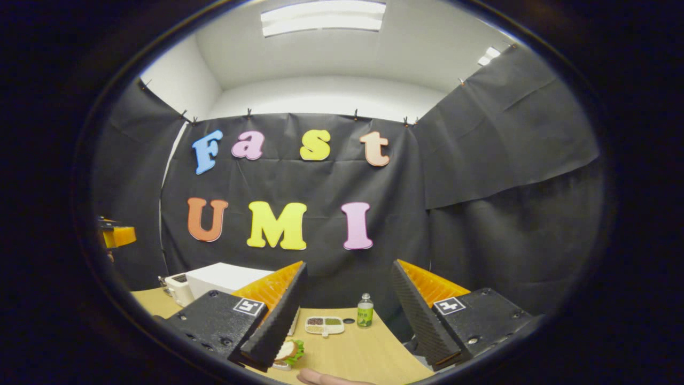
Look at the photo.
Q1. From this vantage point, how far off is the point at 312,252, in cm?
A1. 89 centimeters.

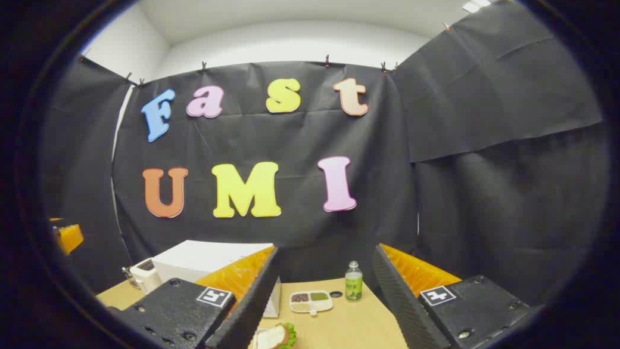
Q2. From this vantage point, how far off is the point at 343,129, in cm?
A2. 100 centimeters.

